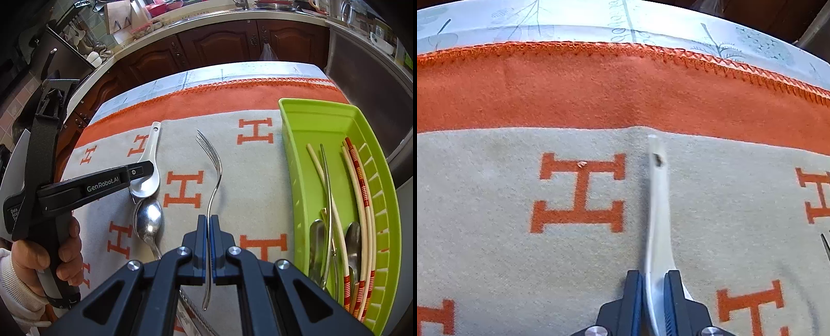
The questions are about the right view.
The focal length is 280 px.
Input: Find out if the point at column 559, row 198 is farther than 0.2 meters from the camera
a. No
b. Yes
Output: a.
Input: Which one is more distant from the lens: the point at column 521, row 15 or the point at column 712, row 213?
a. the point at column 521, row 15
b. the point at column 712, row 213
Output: a.
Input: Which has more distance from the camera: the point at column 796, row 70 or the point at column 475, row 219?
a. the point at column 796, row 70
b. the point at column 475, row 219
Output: a.
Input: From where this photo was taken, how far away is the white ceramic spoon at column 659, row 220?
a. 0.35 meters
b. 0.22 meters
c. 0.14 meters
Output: c.
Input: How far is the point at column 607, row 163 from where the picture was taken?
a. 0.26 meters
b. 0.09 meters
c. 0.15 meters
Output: c.
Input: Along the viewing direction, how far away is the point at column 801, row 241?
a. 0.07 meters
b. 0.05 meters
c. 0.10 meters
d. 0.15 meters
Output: d.
